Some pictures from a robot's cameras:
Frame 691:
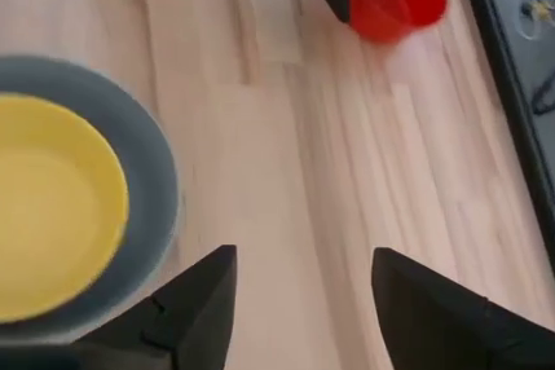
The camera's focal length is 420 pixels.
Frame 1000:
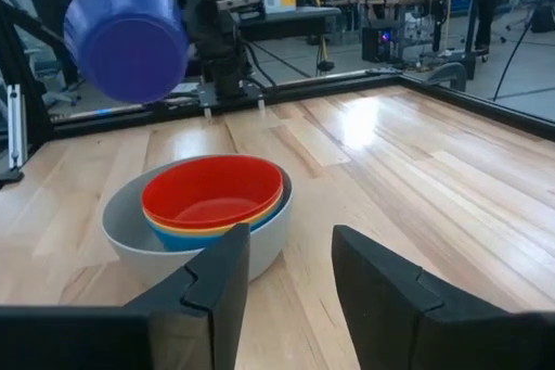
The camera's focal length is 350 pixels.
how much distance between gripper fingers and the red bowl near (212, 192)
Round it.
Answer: ~0.24 meters
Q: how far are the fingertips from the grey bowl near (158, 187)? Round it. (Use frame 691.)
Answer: ~0.17 meters
